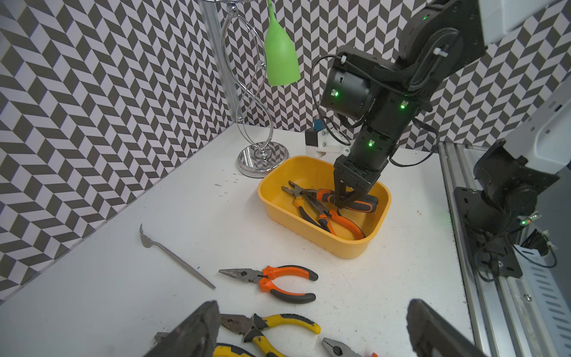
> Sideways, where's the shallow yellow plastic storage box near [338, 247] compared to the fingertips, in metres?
Right 0.059 metres
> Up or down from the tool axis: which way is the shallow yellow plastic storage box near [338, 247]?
Down
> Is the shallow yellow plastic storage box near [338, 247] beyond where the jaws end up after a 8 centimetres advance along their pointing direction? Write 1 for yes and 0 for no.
1
